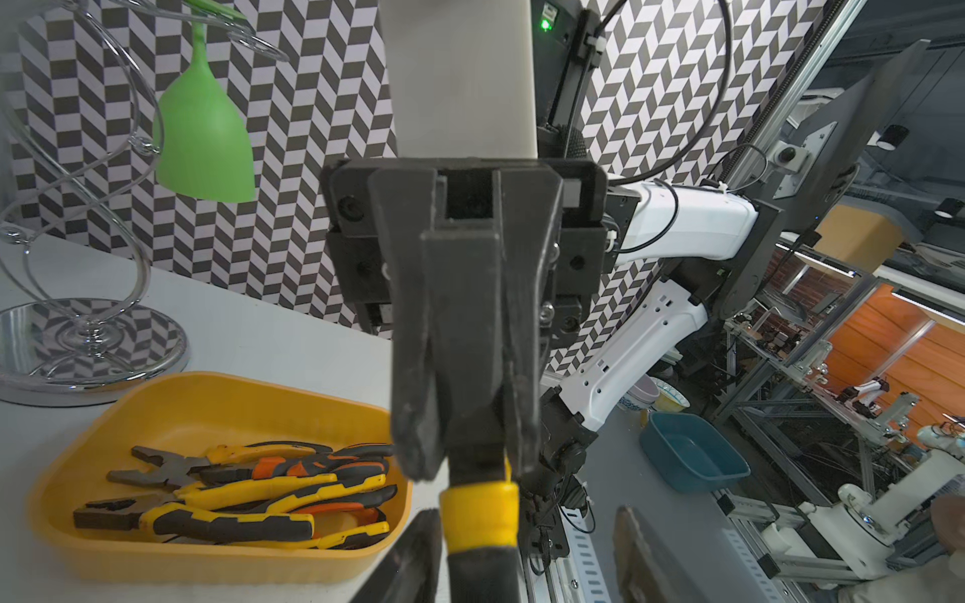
Input: Work out how far the yellow storage box seen at [209, 398] is from the camera's viewpoint.
Output: 352 millimeters
Input: Could you tell me how far to the left or right the yellow storage box seen at [209, 398] is from the fingers?
Output: 317 millimeters left
